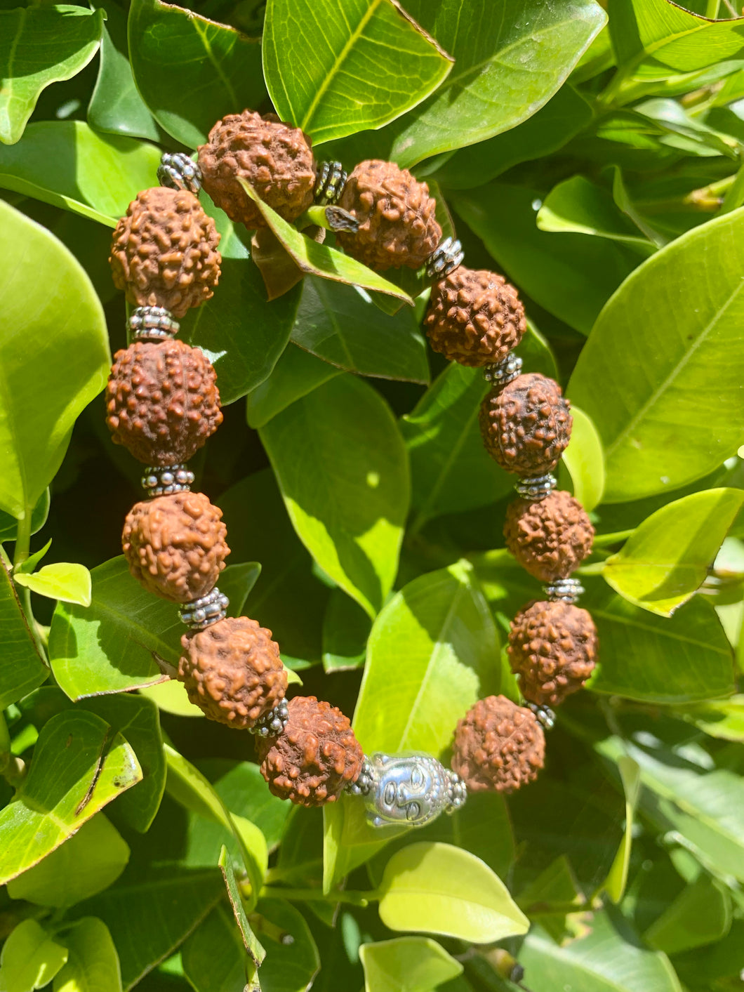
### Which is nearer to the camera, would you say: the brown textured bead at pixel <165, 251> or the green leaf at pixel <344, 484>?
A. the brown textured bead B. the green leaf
A. the brown textured bead

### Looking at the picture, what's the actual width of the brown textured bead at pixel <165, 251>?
14 mm

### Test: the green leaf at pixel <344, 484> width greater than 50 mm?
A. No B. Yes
A. No

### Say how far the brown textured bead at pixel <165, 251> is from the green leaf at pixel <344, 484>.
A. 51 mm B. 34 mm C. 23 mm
A. 51 mm

